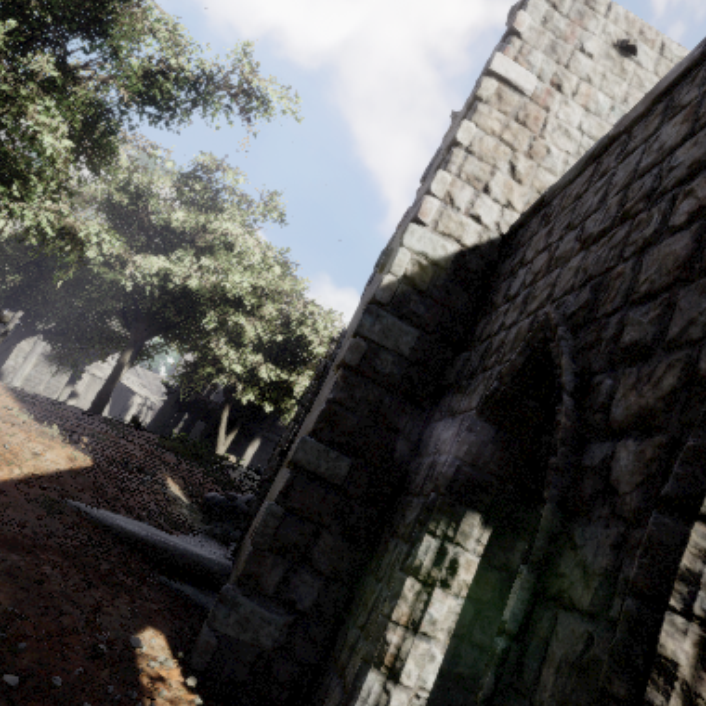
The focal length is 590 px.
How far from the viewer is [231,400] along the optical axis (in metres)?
27.5

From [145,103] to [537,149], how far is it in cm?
564

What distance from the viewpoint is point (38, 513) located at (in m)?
7.41

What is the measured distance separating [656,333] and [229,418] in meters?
31.4

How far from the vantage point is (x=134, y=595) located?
6.74 metres

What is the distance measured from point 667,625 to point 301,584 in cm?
493

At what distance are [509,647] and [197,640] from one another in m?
4.47

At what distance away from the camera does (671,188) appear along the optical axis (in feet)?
11.2

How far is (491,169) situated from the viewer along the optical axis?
7.63m

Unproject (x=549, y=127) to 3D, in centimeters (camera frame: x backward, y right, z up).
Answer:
(-792, 275, 315)

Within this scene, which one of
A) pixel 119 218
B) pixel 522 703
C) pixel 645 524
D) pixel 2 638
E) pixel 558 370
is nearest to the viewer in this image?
pixel 645 524

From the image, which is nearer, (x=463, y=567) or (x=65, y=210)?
(x=463, y=567)

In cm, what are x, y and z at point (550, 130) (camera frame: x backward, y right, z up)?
(-791, 277, 310)

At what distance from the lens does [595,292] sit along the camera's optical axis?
12.5 feet

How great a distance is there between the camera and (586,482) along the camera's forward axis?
2822 mm

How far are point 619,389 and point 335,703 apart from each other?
371cm

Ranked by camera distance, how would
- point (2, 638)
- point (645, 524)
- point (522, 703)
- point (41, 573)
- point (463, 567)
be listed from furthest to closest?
point (41, 573)
point (2, 638)
point (463, 567)
point (522, 703)
point (645, 524)

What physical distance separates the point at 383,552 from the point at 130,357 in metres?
15.2

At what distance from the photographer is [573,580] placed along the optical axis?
2552 mm

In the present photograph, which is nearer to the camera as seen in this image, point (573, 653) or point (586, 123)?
point (573, 653)

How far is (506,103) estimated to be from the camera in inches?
310

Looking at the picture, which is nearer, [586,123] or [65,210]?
[586,123]

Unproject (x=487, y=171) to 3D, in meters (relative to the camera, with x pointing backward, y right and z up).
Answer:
(-7.62, 1.80, 2.40)
